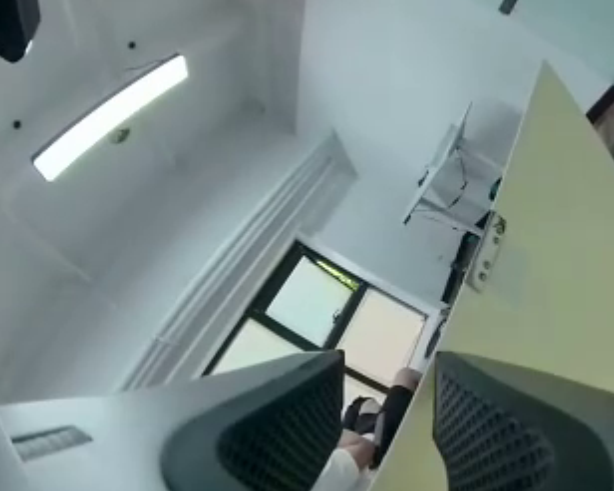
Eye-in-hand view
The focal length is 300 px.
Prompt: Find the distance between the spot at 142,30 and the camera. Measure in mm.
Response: roughly 2078 mm

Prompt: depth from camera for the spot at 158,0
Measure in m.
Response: roughly 1.990 m

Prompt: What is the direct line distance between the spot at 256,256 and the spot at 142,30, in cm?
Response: roughly 226.3 cm

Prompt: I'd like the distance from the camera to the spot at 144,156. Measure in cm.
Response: roughly 290.0 cm

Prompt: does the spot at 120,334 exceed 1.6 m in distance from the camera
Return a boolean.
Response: true

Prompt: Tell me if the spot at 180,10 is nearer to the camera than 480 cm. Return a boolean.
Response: true

